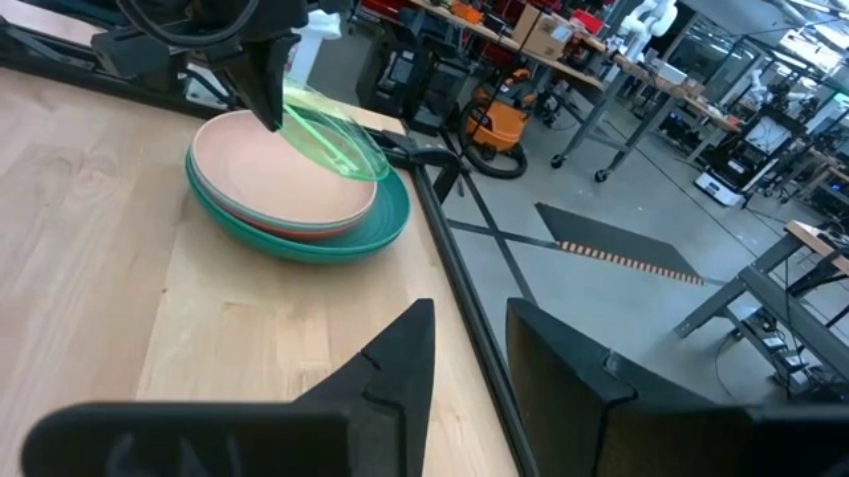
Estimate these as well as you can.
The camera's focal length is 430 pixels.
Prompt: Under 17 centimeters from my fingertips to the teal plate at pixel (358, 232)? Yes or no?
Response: No

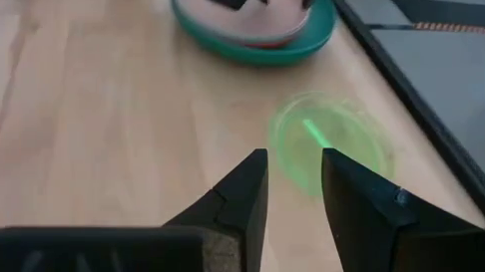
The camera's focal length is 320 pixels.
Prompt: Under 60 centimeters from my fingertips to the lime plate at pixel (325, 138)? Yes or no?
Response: Yes

